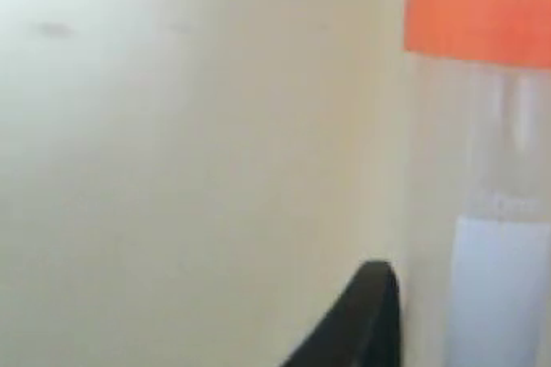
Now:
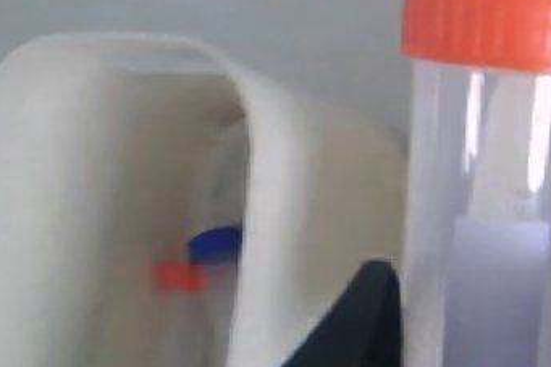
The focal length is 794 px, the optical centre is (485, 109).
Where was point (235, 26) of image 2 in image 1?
out of view
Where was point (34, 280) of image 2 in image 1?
out of view
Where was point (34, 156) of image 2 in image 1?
out of view
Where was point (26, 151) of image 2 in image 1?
out of view
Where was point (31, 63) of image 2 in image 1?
out of view
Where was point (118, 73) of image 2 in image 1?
out of view
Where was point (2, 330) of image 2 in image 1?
out of view
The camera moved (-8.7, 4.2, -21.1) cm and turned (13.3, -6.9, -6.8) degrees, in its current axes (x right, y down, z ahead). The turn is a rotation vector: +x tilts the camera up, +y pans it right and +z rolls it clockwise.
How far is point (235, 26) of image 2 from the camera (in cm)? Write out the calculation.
In image 1: out of view, so can't triangulate
Estimated depth ≈ 51.3 cm
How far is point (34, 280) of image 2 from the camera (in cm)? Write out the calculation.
In image 1: out of view, so can't triangulate
Estimated depth ≈ 40.7 cm
